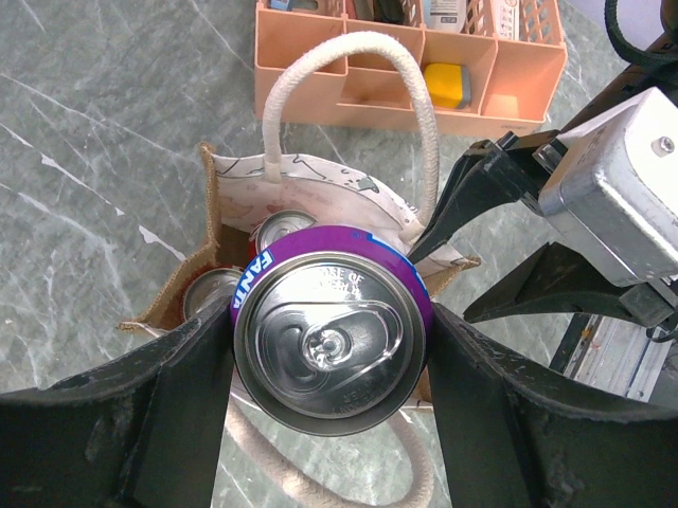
### Calculate the distance from point column 269, row 481 to the purple Fanta can at pixel column 331, row 344.
A. 55 in B. 13 in C. 26 in
B

### Estimate how far from the lens the purple Fanta can at pixel column 331, row 344 is.
A. 22 in B. 5 in C. 10 in
B

### Which sits closer to the camera, point column 638, row 74 or point column 101, row 362, in this frame?
A. point column 101, row 362 B. point column 638, row 74
B

### How far do you reckon point column 118, row 103 is from point column 101, row 362?
A. 37 in B. 10 in C. 20 in D. 71 in
B

### Estimate depth: point column 118, row 103.
A. 29 in B. 17 in
B

